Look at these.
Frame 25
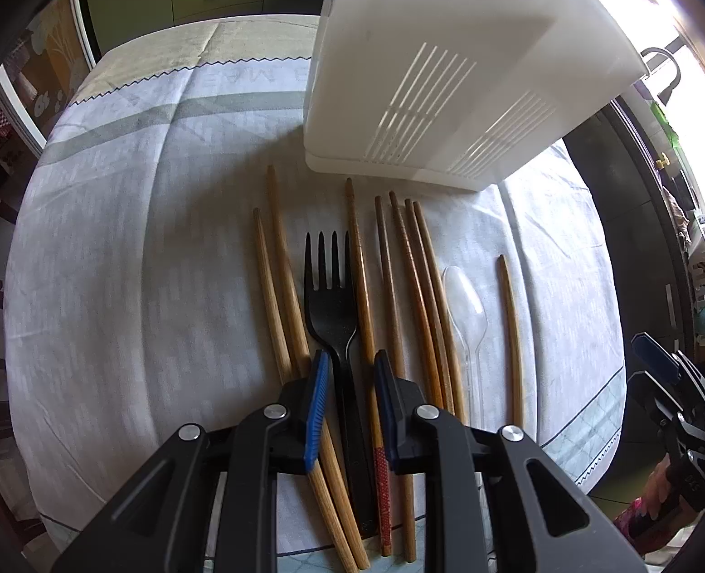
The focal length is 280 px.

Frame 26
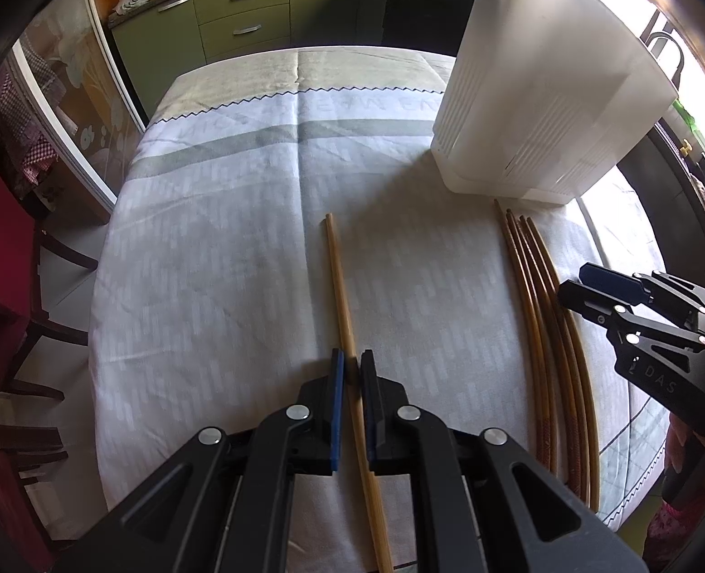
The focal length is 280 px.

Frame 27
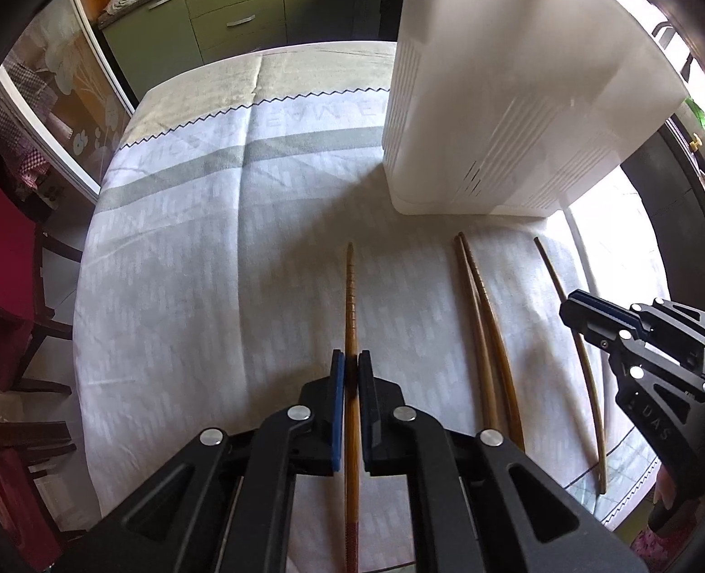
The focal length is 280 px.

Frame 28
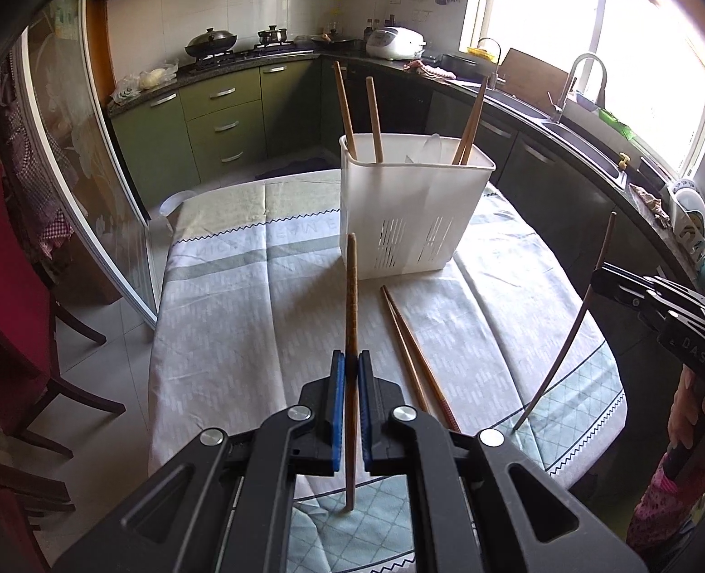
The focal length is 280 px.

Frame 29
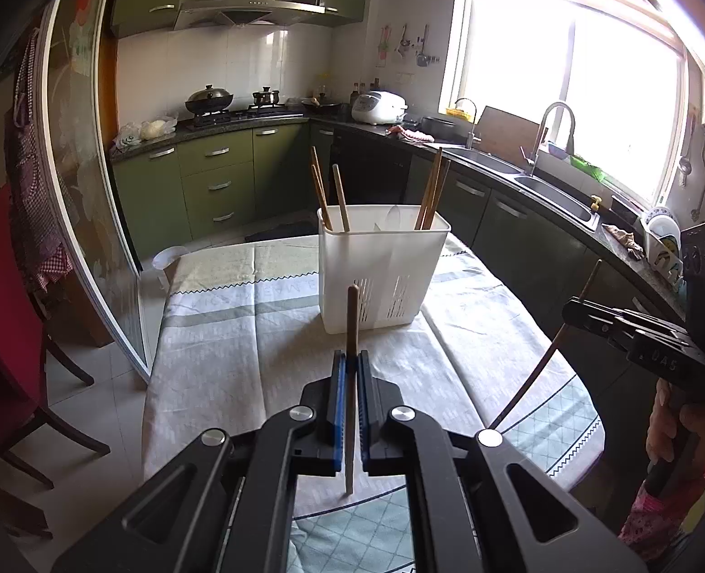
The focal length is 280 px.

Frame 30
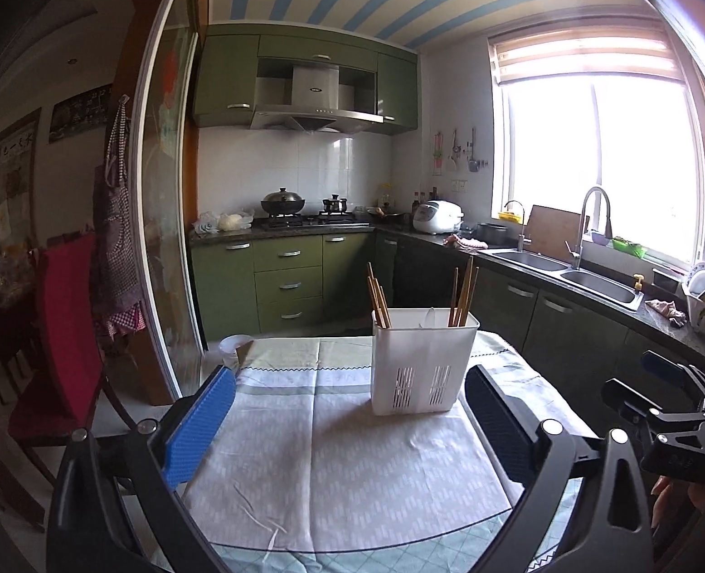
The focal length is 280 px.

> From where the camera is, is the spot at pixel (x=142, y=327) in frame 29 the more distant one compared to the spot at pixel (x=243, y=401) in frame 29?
Yep
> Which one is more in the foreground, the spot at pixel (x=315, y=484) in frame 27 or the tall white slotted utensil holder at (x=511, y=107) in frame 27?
The tall white slotted utensil holder at (x=511, y=107) in frame 27
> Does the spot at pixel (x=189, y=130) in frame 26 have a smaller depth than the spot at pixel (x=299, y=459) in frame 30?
Yep
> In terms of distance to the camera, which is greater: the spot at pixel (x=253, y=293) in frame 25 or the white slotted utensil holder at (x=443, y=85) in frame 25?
The spot at pixel (x=253, y=293) in frame 25
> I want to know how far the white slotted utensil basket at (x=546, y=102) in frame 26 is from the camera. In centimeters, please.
~8.9 centimetres
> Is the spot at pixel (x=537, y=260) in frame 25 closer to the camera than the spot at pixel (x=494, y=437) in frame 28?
Nope
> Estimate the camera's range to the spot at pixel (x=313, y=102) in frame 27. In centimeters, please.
~19.1 centimetres
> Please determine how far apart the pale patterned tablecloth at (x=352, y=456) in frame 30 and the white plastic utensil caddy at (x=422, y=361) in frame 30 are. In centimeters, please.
~16.1 centimetres
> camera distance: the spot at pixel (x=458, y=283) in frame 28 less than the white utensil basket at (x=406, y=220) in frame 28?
Nope
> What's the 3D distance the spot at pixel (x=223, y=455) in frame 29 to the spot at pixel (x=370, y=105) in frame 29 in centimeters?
~171.2 centimetres
